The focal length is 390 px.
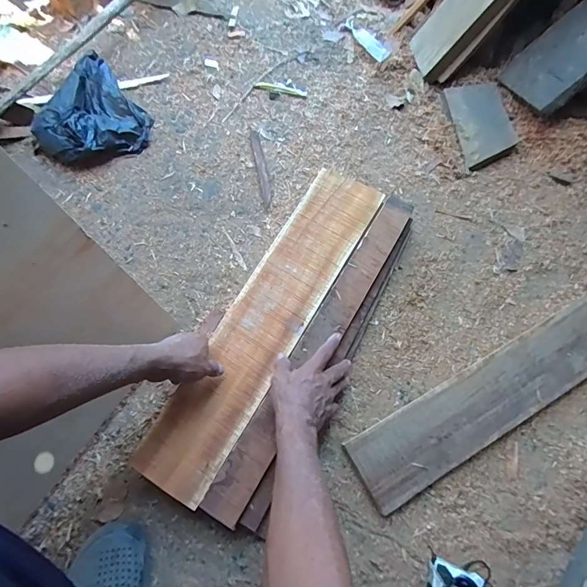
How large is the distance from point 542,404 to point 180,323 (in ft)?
2.121

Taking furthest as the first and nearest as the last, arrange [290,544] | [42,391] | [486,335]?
1. [486,335]
2. [290,544]
3. [42,391]

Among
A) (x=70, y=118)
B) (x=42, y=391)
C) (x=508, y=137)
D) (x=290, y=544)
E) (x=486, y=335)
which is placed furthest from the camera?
(x=508, y=137)

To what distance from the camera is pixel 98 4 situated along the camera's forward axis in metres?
0.992

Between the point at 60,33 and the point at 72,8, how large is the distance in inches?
2.73

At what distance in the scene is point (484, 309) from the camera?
750mm

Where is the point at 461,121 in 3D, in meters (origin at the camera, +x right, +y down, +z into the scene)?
(0.397, -0.406, 0.913)

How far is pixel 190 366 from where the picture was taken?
498 mm

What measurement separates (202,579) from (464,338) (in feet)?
1.900

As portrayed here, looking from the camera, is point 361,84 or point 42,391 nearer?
point 42,391

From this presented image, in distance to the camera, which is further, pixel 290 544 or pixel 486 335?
pixel 486 335

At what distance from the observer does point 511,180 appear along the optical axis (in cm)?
88.3

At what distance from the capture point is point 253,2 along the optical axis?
3.604 ft

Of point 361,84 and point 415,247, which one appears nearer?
point 415,247

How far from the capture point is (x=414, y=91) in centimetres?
96.0

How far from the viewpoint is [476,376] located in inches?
26.33

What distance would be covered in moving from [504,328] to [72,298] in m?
0.727

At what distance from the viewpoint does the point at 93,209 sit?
79.3cm

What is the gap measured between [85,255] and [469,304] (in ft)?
2.170

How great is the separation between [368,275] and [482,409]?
29.3 cm

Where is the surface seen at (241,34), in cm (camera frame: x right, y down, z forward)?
(-14.0, -69.6, 103.9)

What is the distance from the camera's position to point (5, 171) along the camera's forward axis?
368 millimetres

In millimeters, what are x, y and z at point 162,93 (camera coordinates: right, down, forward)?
(-318, -485, 938)
